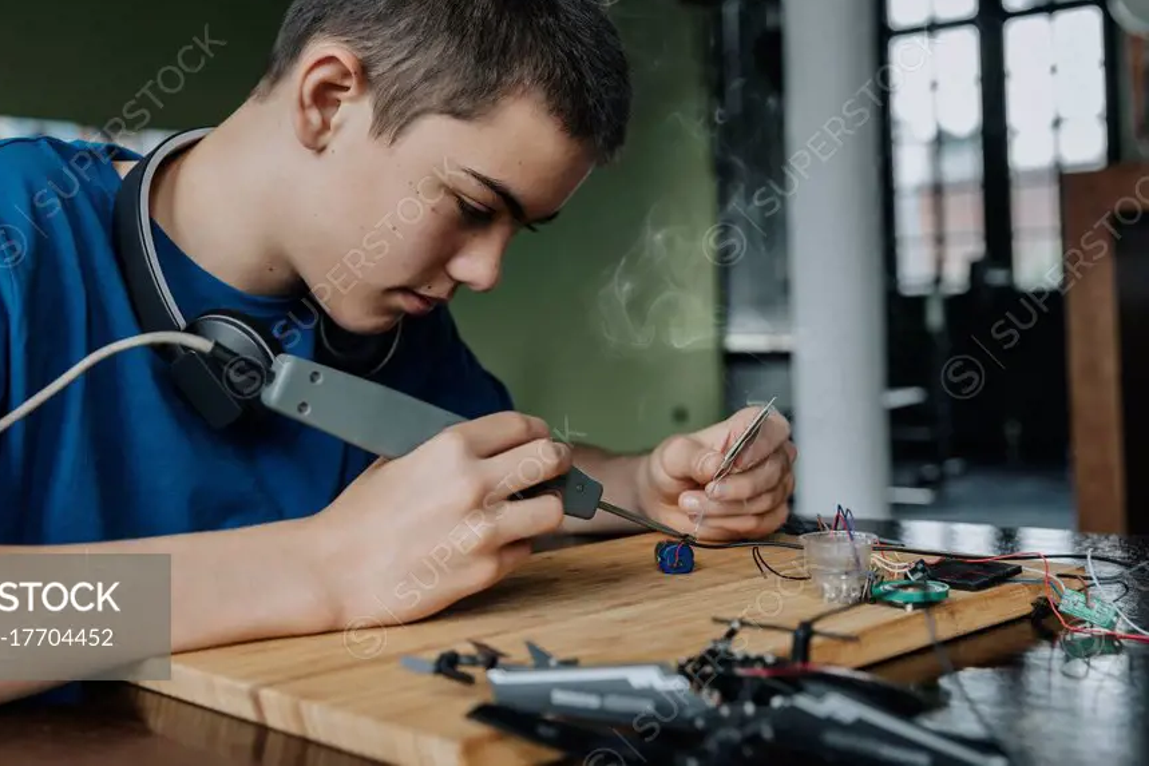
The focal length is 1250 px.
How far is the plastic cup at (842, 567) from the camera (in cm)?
92.8
